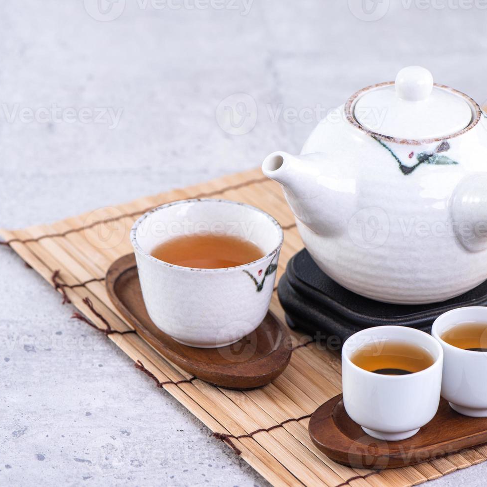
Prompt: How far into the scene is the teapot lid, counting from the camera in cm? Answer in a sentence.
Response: From the lens, the teapot lid is about 73.5 centimeters away.

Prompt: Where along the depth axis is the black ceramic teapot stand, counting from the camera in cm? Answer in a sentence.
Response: In camera coordinates, the black ceramic teapot stand has a depth of 76.3 centimeters.

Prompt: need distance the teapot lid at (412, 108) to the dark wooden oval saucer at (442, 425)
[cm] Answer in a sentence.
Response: Taking depth into account, the teapot lid at (412, 108) and the dark wooden oval saucer at (442, 425) are 16.4 centimeters apart.

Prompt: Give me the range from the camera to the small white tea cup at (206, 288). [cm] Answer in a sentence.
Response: As far as I can tell, the small white tea cup at (206, 288) is 73.1 centimeters from the camera.

